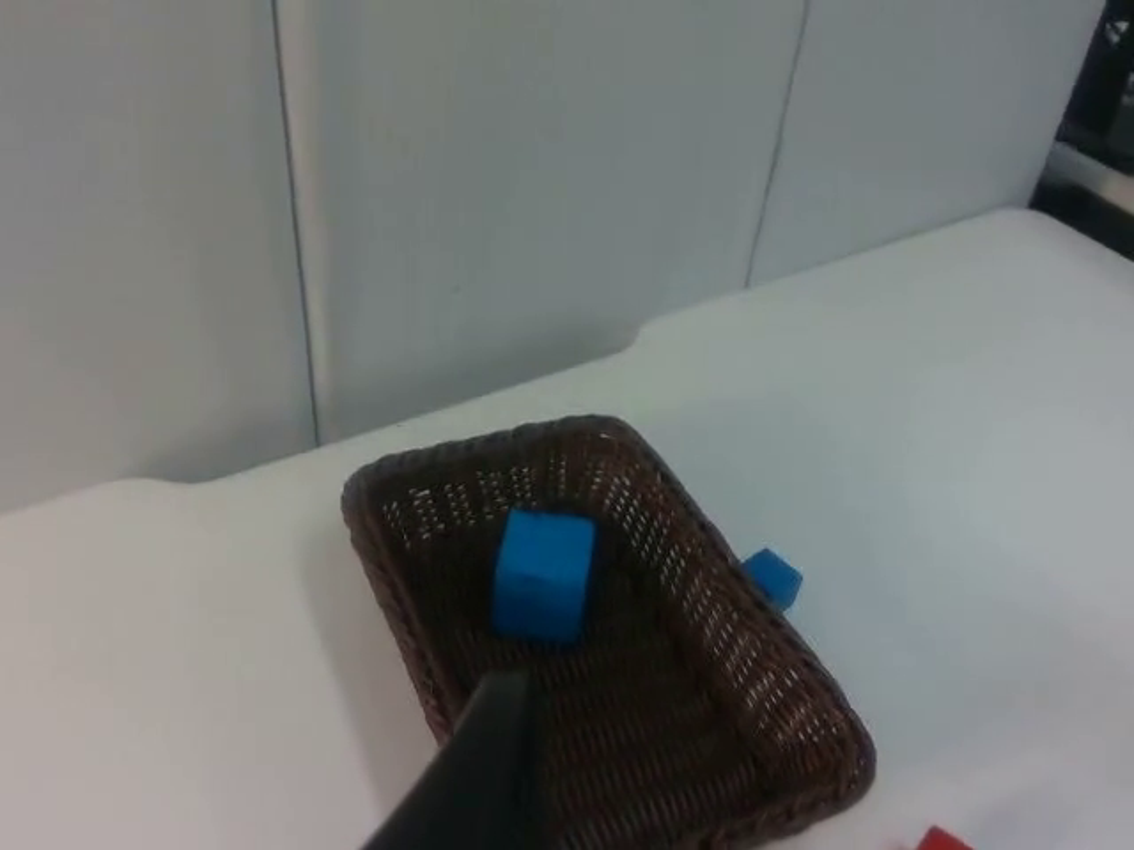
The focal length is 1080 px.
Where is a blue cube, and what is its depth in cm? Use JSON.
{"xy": [771, 578], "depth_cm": 63.8}
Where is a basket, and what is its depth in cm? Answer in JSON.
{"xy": [387, 592], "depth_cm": 55.5}
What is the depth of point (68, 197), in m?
0.57
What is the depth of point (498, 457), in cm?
65.6
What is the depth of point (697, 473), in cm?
75.5
